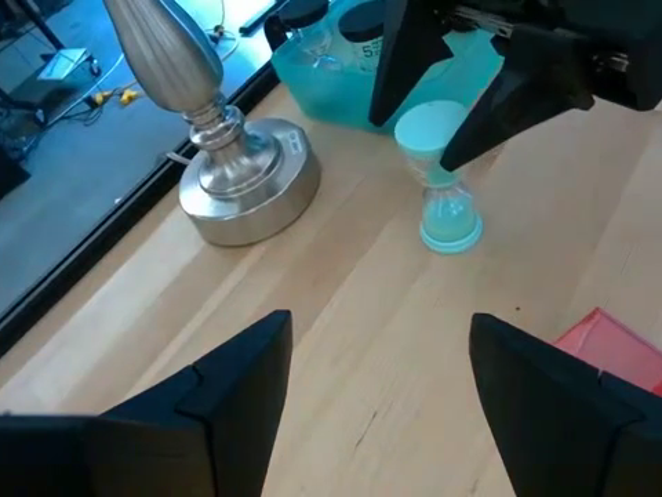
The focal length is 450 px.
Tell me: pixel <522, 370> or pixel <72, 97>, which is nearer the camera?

pixel <522, 370>

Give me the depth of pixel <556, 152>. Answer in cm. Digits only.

34.3

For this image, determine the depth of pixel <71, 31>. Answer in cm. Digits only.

379.0

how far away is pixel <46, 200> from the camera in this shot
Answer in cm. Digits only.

228.7

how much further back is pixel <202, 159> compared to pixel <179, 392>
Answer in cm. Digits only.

34.1

